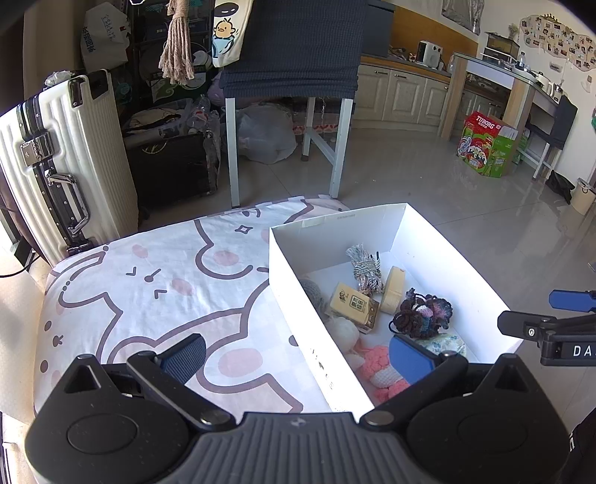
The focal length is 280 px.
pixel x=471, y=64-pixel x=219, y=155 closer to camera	pixel x=219, y=155
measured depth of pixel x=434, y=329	37 centimetres
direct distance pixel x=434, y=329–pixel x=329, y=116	119 centimetres
